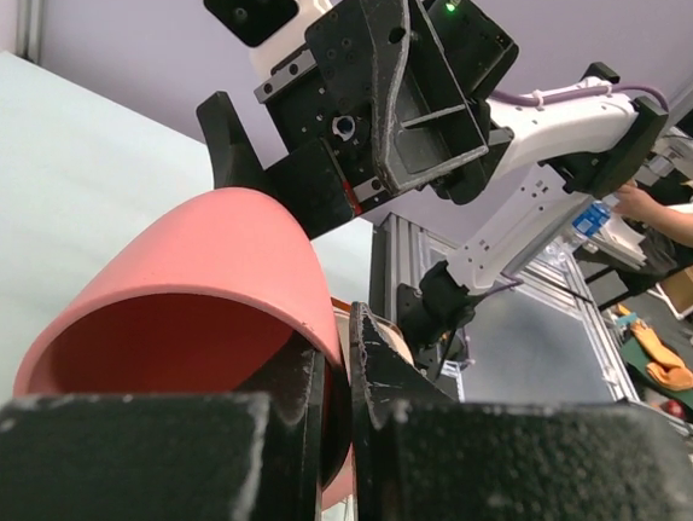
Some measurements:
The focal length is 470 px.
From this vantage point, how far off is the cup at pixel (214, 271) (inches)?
About 4.0 inches
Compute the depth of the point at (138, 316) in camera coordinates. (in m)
About 0.148 meters
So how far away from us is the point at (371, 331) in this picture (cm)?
About 11.4 centimeters
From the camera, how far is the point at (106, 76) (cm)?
About 82.0 centimeters
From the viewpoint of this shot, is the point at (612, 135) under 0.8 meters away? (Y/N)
Y
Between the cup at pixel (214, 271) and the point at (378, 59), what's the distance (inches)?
About 5.6 inches
